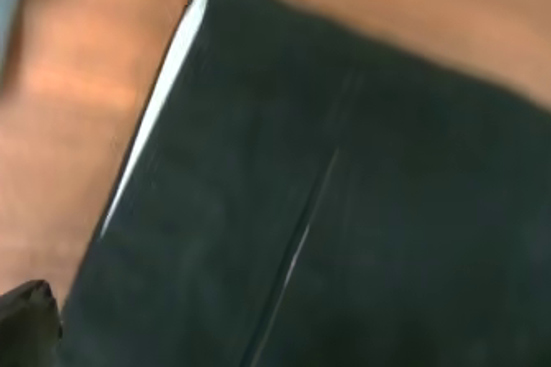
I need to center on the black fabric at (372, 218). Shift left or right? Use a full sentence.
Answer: From the hand's current position, the black fabric at (372, 218) is to the right.
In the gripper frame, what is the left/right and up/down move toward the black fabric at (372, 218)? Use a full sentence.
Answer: The sideways and vertical offset from the gripper's axis to the black fabric at (372, 218) is 32 mm to the right and 122 mm down.
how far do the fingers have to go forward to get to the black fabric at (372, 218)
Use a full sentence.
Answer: The approach depth from the fingertips to the black fabric at (372, 218) is about 191 mm.
